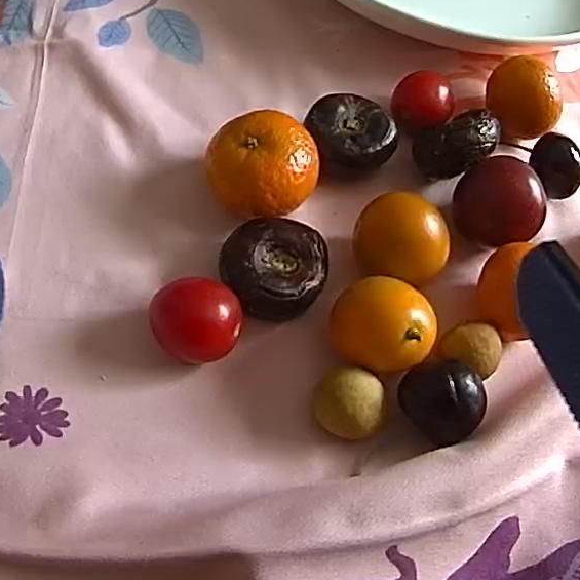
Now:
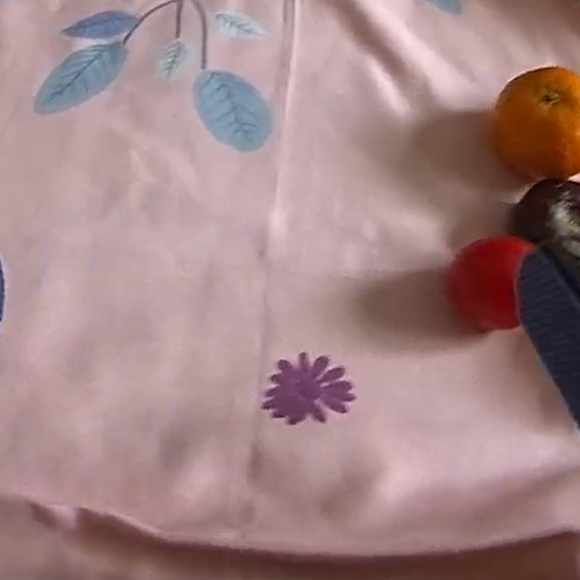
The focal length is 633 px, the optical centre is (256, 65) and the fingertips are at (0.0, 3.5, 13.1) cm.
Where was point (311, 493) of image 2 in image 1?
[26, 505]
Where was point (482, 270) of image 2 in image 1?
[177, 311]
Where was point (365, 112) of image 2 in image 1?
[94, 169]
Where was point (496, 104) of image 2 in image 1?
[208, 152]
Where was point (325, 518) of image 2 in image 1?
[35, 526]
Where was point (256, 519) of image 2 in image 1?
out of view
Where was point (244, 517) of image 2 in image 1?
out of view
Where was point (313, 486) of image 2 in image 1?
[28, 499]
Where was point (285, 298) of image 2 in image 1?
[13, 340]
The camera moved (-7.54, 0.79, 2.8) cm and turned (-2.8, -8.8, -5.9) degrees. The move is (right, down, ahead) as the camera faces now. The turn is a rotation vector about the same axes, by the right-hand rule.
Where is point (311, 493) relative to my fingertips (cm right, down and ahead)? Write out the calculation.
In image 1: (26, 505)
Lens distortion: too large to triangulate
Depth by eye: about 14.5 cm
Right of the camera: about 1.5 cm
Down from the camera: about 11.8 cm
From the fingertips = (right, down, depth) - fingertips = (1.5, 11.8, 14.5) - (0.0, 3.5, 13.1) = (1.5, 8.3, 1.4) cm
Between the fingers? no
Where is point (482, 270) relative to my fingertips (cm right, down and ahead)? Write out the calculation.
In image 1: (177, 311)
Lens distortion: too large to triangulate
Depth by eye: about 17.8 cm
Right of the camera: about 6.9 cm
Down from the camera: about 6.3 cm
From the fingertips = (right, down, depth) - fingertips = (6.9, 6.3, 17.8) - (0.0, 3.5, 13.1) = (6.9, 2.8, 4.7) cm
Between the fingers? no
